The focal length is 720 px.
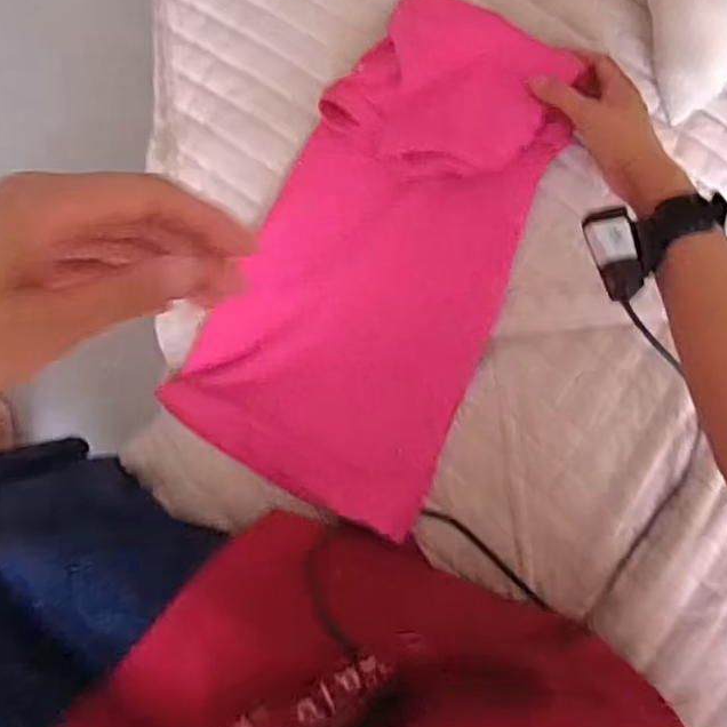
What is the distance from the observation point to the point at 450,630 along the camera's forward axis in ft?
1.889

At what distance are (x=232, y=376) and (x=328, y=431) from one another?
9.6 cm

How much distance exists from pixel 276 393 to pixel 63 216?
385 mm

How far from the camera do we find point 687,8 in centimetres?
56.7

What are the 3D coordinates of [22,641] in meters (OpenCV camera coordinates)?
(-0.251, 0.199, 0.582)

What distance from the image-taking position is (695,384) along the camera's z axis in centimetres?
47.2

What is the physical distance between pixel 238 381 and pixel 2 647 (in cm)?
25.3

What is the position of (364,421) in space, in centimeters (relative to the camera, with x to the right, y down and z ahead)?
(0.1, 4.5, 62.3)

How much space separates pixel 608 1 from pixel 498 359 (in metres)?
0.346

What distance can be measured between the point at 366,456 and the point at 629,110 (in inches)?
14.04

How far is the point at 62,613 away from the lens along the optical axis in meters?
0.585

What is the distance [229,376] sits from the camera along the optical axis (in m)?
0.637

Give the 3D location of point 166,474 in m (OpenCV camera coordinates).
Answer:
(-0.171, 0.092, 0.660)

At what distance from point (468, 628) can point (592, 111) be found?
0.414m

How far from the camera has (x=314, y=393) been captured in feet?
2.057

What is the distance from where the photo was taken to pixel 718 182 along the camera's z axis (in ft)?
2.099

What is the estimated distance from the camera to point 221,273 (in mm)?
317

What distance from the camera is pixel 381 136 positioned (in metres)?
0.607
